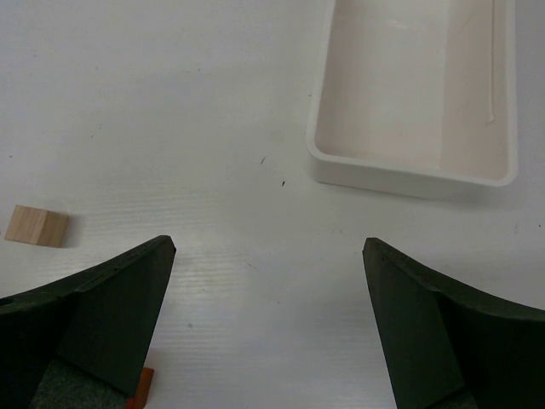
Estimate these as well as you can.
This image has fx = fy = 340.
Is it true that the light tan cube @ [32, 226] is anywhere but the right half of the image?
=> yes
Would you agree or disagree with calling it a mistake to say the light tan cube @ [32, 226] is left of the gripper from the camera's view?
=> disagree
